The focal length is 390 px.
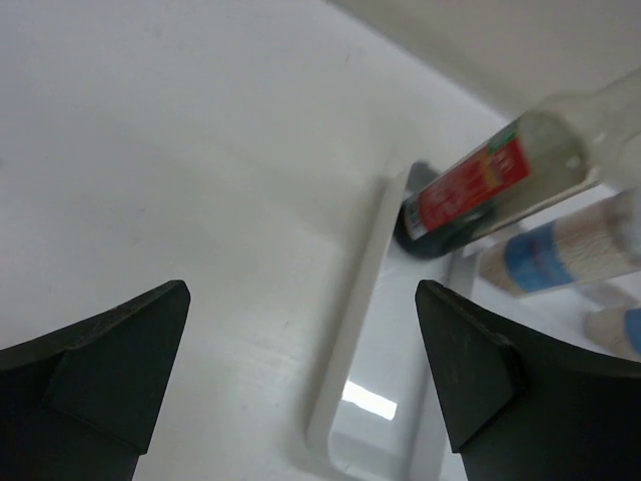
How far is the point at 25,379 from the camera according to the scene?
0.069 meters

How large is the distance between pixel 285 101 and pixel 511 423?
0.361 m

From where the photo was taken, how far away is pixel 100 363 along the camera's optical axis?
91mm

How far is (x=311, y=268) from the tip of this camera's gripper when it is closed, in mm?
183

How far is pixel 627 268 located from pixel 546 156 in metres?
0.123

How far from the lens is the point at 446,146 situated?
44.9 cm

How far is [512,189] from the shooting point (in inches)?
10.16

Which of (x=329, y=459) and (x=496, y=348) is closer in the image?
(x=496, y=348)

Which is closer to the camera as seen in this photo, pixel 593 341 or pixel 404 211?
pixel 404 211

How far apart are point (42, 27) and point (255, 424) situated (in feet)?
1.175

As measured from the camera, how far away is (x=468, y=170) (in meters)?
0.284

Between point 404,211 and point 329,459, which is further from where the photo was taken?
point 404,211

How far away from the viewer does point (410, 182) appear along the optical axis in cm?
36.7

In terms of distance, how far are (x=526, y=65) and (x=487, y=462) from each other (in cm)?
52.9

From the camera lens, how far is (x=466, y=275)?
1.173 feet

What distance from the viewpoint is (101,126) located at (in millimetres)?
307

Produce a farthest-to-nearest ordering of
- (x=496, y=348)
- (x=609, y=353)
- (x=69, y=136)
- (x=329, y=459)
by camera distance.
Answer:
(x=609, y=353), (x=69, y=136), (x=329, y=459), (x=496, y=348)

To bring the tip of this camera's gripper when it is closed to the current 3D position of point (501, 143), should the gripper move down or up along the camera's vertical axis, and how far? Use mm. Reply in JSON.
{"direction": "up", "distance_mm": 84}

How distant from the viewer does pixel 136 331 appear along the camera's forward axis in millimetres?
109

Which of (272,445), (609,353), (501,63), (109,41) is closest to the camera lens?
(272,445)

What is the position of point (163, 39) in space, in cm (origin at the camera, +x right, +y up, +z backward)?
(-13.8, 19.1, -35.8)

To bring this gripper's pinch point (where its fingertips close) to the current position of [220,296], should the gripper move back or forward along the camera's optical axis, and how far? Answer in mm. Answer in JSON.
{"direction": "forward", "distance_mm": 147}

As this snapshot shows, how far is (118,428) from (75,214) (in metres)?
0.226

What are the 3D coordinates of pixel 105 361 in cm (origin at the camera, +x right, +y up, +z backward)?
(-5.0, -2.8, -9.4)

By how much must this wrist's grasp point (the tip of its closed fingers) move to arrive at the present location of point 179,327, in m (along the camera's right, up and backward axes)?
(-0.044, -0.013, 0.008)

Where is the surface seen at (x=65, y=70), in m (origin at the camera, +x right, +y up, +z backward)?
(-0.200, 0.142, -0.312)
